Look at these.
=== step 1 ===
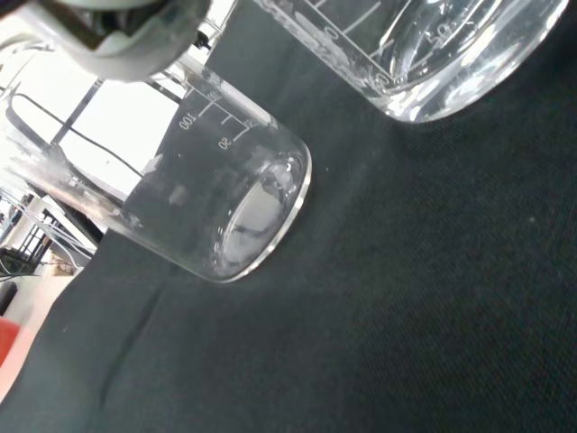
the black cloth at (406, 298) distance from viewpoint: 11.7 centimeters
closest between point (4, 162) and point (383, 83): Point (383, 83)
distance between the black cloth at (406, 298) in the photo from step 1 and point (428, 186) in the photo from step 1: 3.1 centimeters
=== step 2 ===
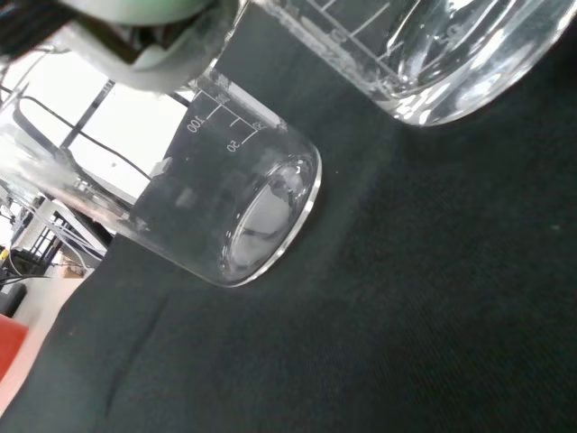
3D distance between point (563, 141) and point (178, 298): 17.1 centimeters
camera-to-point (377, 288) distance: 12.8 centimeters
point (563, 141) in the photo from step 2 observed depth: 10.7 centimeters
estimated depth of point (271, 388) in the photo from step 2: 14.0 centimeters
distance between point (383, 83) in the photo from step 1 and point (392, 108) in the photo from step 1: 0.9 centimeters
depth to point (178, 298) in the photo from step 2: 23.6 centimeters
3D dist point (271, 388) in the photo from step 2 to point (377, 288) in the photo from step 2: 3.9 centimeters
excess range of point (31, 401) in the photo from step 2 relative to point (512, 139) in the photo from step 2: 22.9 centimeters
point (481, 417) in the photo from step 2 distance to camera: 8.7 centimeters
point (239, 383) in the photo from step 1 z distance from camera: 15.3 centimeters
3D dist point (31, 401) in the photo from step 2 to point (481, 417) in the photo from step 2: 33.5 centimeters
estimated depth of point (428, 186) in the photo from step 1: 13.3 centimeters
